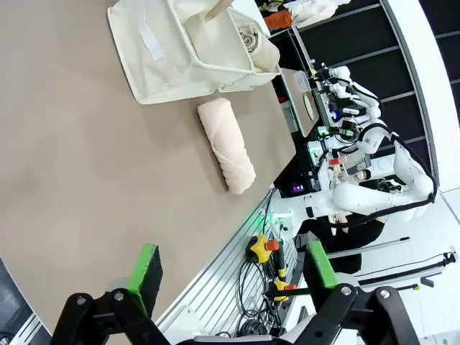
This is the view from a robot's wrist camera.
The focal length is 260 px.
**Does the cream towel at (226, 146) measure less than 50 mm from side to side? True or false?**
False

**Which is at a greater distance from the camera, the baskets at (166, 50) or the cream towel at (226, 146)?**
The cream towel

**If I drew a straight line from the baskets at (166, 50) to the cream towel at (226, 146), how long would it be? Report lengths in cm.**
24.9 cm

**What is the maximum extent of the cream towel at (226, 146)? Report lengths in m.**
0.209 m

